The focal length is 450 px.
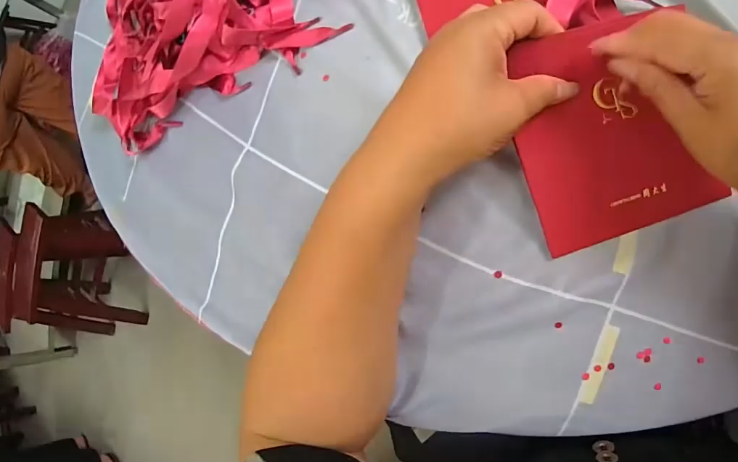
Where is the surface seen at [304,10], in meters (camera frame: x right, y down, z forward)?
(-0.067, -0.192, 0.361)

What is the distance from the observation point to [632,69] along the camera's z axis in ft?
0.648

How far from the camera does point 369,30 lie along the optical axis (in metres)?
0.335

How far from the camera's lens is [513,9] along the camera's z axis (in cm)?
20.6

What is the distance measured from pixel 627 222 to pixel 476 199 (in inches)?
4.08

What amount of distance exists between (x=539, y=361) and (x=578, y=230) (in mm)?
92

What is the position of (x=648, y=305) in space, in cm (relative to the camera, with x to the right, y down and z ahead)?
(18.3, 5.0, 25.2)

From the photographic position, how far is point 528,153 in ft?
0.858

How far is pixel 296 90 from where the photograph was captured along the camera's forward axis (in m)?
0.353

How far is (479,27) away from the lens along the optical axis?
0.203 metres

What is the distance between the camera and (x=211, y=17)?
1.084 feet

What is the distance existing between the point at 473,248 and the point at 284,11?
264mm

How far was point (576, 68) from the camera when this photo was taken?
9.35 inches

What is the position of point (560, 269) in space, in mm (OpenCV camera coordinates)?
(125, 26, 274)

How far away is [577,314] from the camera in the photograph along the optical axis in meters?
0.268

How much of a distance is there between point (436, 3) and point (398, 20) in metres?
0.033
